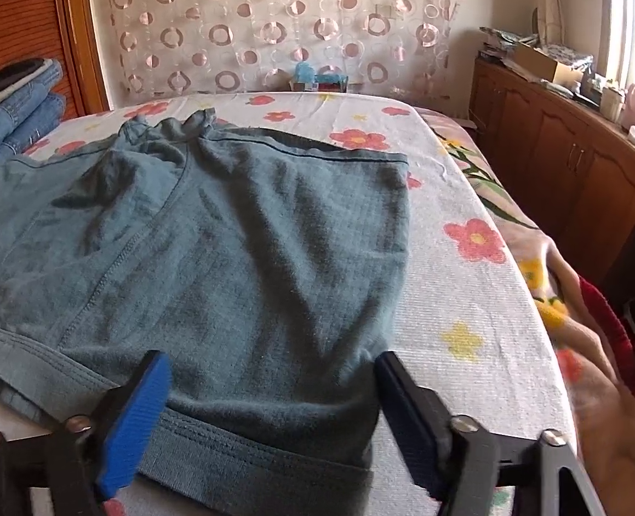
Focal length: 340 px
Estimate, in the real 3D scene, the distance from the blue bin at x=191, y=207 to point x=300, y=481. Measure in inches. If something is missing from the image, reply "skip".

skip

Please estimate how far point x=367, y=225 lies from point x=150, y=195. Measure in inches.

4.8in

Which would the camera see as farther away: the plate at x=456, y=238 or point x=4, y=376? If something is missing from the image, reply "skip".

skip

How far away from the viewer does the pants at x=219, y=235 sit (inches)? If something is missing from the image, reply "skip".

6.2in

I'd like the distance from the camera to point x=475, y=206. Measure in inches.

7.6in

